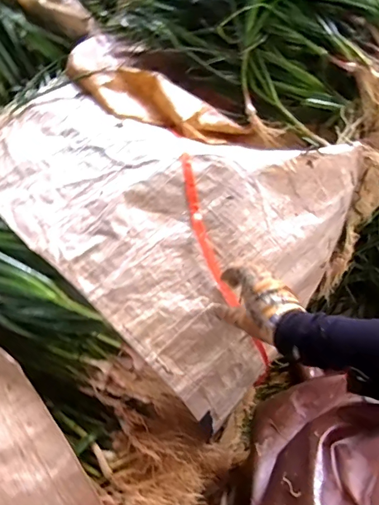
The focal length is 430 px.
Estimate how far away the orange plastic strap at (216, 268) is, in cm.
66.0
